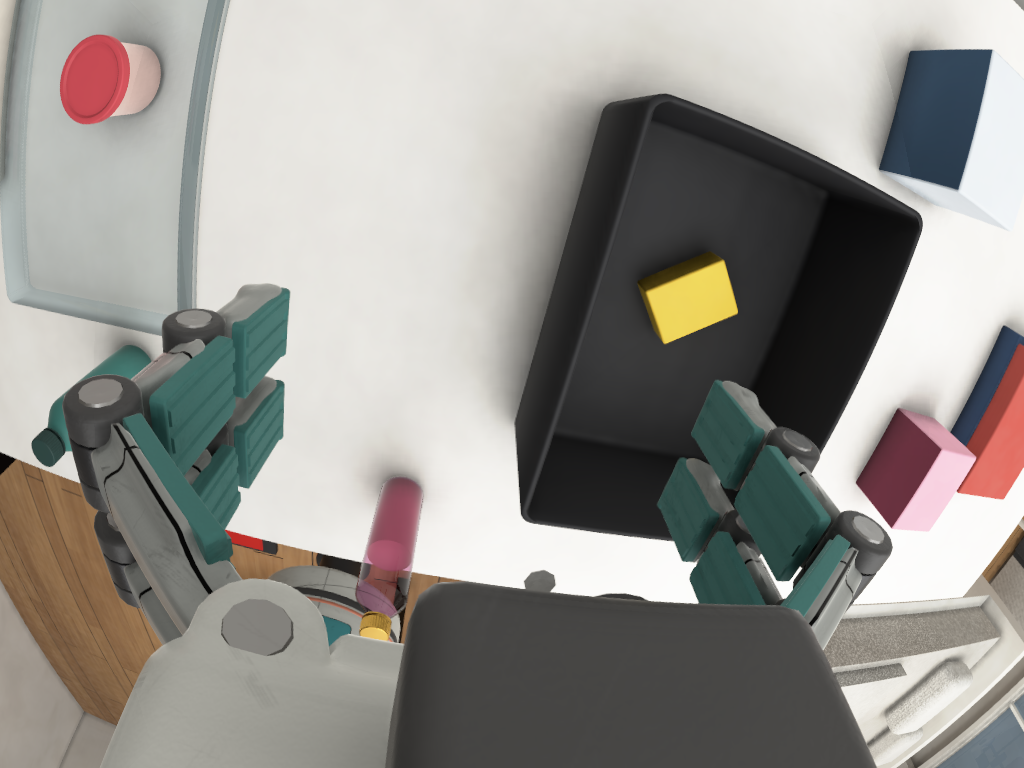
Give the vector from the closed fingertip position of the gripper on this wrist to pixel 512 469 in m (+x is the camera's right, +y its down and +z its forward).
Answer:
(0.006, 0.077, 0.368)

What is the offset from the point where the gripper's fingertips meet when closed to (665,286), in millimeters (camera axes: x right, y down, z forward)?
(125, -83, 249)

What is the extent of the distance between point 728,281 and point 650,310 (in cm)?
6.9

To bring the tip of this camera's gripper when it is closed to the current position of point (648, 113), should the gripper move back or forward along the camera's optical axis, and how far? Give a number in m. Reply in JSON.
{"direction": "forward", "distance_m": 0.105}

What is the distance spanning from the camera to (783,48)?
13.30 inches

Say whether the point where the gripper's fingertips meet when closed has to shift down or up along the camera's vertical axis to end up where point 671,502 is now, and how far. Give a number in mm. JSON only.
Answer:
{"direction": "down", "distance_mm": 30}

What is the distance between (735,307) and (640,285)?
82 mm

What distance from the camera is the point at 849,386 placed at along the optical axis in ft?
1.119

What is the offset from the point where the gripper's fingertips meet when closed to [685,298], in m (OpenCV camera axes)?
(0.143, -0.075, 0.254)

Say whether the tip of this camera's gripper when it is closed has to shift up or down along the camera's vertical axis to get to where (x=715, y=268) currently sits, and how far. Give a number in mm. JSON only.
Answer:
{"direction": "up", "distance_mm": 98}

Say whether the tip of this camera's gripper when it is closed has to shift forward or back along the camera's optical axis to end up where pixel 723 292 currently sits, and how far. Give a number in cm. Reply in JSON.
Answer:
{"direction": "forward", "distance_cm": 25.2}

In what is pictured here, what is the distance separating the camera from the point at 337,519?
54.4cm

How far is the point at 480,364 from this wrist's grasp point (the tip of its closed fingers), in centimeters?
31.6

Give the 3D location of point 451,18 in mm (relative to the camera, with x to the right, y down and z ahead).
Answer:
(-45, -272, 330)

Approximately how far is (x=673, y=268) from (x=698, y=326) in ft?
0.169

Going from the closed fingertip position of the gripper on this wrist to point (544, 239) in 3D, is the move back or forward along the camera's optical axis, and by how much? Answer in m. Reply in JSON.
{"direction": "forward", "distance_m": 0.265}

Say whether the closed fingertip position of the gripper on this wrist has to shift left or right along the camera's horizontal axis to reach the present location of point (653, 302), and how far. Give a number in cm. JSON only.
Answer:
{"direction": "right", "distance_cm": 11.6}

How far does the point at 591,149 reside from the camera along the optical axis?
1.252ft

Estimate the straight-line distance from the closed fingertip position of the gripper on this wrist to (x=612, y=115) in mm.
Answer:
269

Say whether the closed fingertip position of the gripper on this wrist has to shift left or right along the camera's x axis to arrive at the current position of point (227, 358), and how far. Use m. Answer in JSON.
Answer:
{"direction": "left", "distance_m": 0.053}
